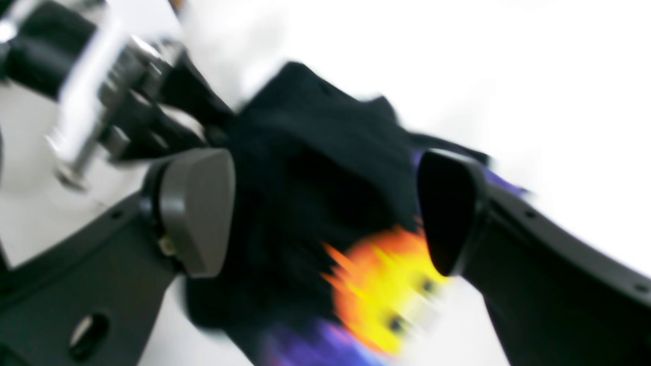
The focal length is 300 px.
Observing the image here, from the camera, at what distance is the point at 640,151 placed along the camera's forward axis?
0.237m

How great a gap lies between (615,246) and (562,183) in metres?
0.057

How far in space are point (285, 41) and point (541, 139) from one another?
9.69 inches

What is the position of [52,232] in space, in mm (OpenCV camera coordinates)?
(-244, 44, 261)

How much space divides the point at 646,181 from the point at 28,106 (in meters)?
0.568

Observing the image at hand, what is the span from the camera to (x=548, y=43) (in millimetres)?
269

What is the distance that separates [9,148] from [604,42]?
0.572m

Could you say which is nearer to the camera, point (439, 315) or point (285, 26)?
point (439, 315)

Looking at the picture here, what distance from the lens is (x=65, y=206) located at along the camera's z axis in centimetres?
26.7

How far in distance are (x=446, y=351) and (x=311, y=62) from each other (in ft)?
0.870

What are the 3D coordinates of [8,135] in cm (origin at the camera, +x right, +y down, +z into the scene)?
(-32.2, -4.8, 29.6)

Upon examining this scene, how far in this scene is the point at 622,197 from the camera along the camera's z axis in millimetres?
228

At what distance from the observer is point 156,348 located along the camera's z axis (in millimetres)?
226

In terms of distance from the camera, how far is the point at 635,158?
0.773ft

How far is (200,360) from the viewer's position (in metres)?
0.221

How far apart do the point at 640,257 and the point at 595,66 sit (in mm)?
162

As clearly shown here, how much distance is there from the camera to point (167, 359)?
0.223 m

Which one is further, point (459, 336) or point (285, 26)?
point (285, 26)

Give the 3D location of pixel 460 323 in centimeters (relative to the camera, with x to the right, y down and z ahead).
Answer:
(9.7, 10.1, 21.4)

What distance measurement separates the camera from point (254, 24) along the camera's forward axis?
1.002 ft
